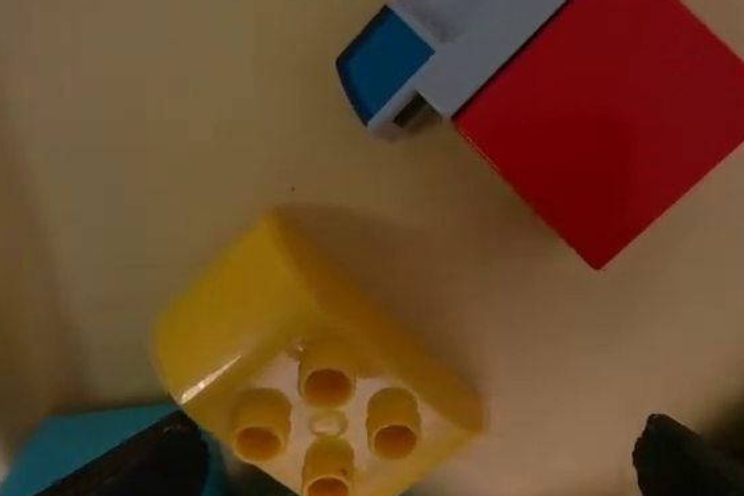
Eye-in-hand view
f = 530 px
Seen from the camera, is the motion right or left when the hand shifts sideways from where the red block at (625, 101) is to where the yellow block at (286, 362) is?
left
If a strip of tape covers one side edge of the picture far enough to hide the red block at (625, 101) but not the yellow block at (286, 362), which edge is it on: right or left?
right
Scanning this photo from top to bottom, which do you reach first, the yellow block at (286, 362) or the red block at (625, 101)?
the red block
